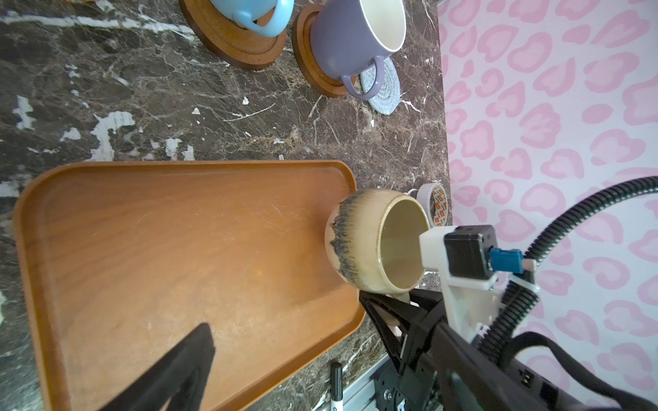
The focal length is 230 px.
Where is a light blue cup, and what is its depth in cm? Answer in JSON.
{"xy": [245, 16], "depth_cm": 21.3}
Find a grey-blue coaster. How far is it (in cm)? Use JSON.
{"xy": [385, 101], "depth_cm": 39.7}
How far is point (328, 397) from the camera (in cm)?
30.4
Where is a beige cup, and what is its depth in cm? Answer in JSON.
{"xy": [378, 221], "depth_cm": 20.1}
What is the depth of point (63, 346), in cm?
15.5
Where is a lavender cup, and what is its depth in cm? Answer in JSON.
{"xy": [360, 29], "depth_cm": 23.9}
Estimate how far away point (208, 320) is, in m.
0.21
